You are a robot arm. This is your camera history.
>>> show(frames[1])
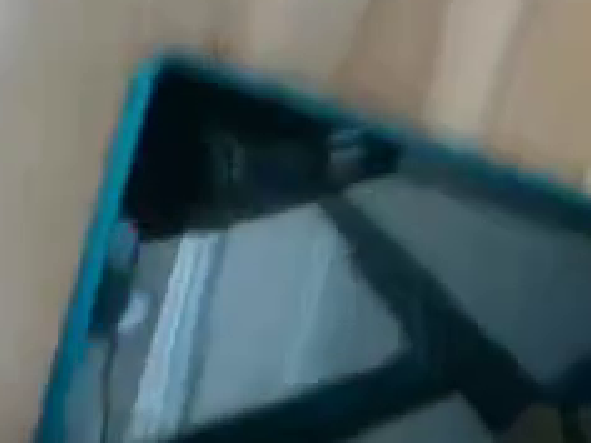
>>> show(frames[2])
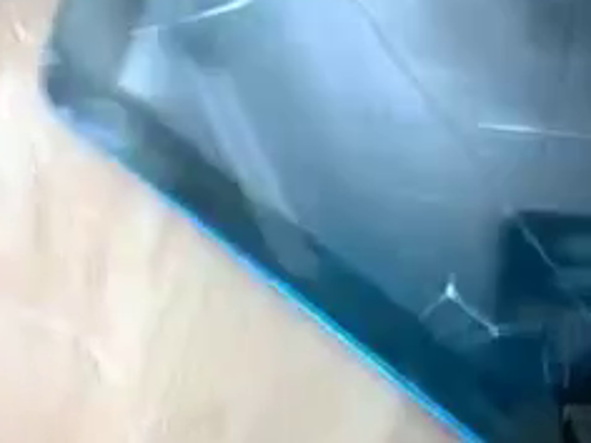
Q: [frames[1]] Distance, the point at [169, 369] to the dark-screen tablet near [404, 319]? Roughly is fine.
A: 6 centimeters
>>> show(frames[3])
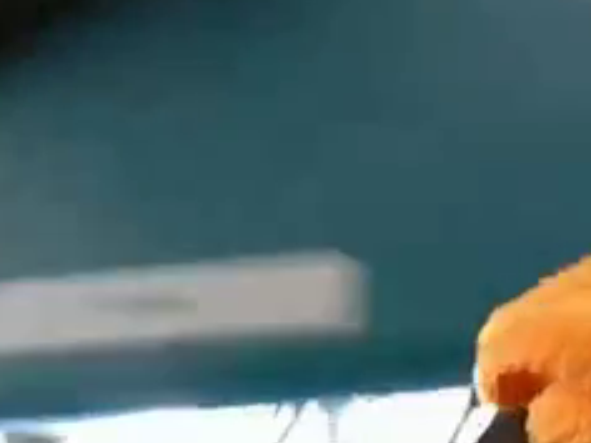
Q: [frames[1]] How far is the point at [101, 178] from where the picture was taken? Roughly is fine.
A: 19 centimeters
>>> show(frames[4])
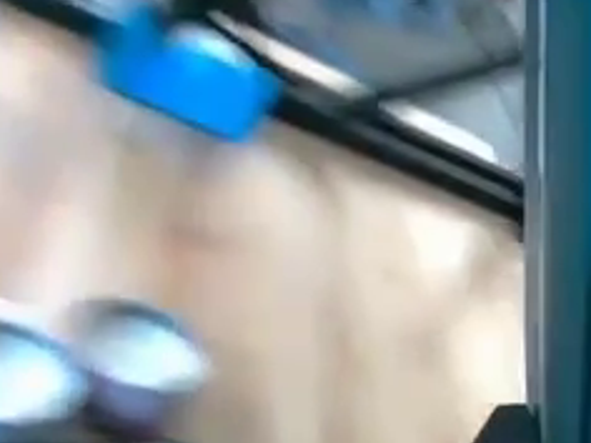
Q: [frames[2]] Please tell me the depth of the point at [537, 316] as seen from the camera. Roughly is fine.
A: 12 centimeters
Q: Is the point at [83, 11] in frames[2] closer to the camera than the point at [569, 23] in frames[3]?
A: no
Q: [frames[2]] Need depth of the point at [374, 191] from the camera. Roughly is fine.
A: 14 centimeters
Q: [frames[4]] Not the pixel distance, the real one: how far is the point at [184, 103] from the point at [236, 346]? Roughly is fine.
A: 26 centimeters
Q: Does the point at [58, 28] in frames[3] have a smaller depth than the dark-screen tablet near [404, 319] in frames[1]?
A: yes
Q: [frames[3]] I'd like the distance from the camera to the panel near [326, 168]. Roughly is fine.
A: 13 centimeters
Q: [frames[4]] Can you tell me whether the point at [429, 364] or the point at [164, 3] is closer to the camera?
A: the point at [429, 364]
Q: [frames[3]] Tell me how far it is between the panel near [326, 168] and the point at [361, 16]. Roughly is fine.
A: 4 centimeters
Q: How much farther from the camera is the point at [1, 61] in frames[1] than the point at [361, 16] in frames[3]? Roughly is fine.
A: 3 centimeters
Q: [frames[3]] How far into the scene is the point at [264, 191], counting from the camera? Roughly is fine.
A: 13 centimeters
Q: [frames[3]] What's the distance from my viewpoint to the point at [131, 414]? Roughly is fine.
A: 12 centimeters
